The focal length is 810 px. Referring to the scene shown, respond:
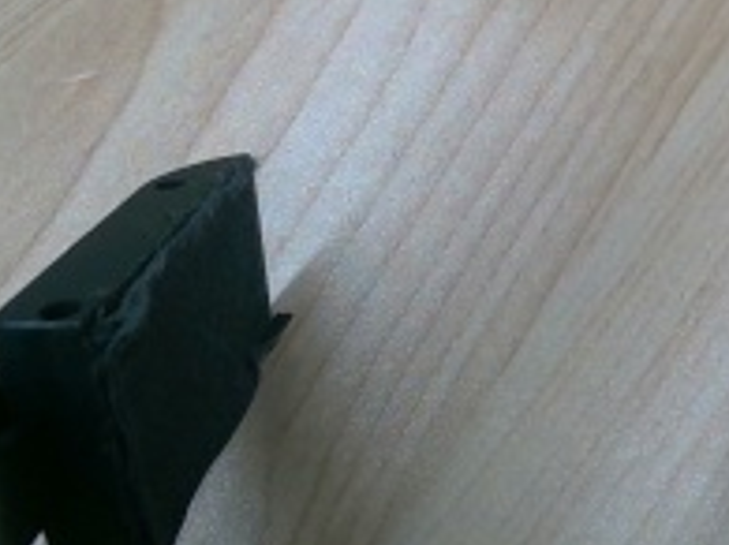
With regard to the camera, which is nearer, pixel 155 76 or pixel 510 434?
pixel 510 434

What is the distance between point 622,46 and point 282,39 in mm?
50

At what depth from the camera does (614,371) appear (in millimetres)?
96

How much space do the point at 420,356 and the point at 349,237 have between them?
0.062ft

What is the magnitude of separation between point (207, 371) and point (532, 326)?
0.129 feet

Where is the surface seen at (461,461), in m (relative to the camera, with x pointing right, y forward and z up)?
(0.012, 0.095, -0.022)

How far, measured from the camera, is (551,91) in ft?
0.367

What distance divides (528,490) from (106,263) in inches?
2.03

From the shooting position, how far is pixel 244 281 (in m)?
0.091

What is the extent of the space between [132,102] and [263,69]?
0.019 m

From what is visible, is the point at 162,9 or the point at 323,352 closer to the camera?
the point at 323,352

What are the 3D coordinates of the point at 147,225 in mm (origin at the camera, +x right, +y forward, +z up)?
(-20, 81, 5)

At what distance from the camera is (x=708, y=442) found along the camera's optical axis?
0.091m

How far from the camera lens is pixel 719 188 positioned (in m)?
0.102

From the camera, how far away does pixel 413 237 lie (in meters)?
0.107

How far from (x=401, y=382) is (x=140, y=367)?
0.037 meters

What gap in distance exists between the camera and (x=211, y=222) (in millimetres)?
84

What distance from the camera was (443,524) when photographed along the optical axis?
93 millimetres

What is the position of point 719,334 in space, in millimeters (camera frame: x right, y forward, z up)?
(44, 95, -8)

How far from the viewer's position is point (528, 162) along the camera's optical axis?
10.8 centimetres
